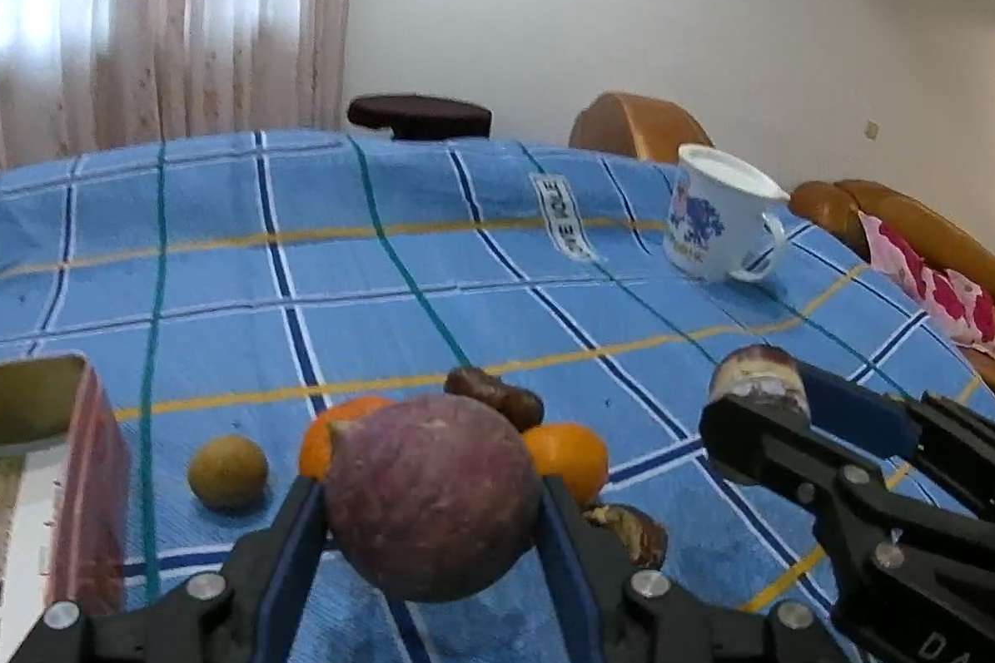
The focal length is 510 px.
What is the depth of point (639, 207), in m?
0.43
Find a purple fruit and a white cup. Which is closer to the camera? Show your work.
Purple fruit: pixel (431, 486), depth ≈ 9.5 cm
White cup: pixel (718, 219), depth ≈ 35.2 cm
Depths: 9.5 < 35.2
Answer: purple fruit
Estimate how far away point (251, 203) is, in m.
0.34
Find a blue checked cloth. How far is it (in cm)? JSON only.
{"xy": [236, 283], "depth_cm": 29.4}
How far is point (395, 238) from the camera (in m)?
0.36
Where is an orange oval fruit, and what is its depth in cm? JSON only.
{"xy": [569, 452], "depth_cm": 17.4}
